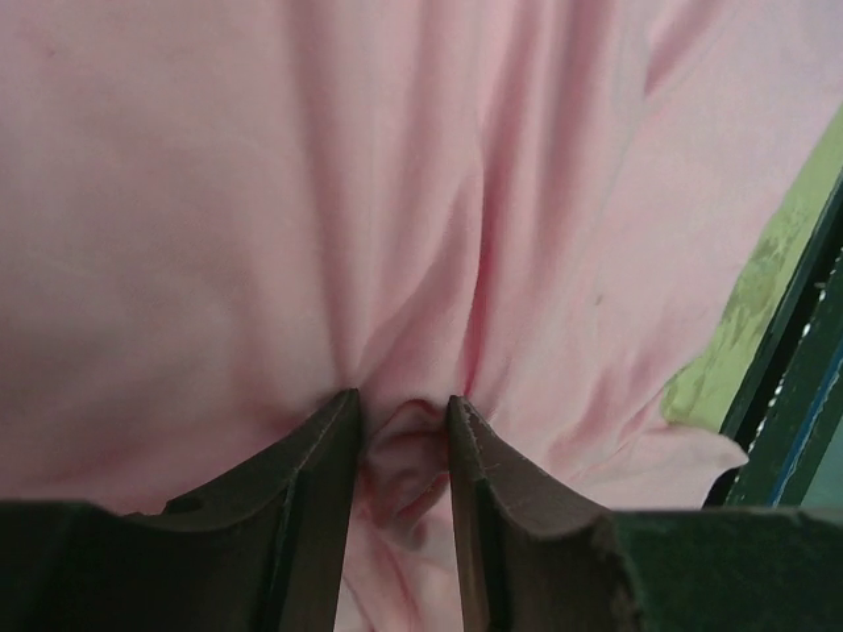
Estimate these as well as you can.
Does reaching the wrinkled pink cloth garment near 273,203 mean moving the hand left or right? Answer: Should be left.
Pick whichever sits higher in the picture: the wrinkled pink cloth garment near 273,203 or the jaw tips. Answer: In the picture, the wrinkled pink cloth garment near 273,203 appears higher than the jaw tips.
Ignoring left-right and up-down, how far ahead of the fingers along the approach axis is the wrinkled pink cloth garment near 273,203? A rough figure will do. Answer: About 1 inch.
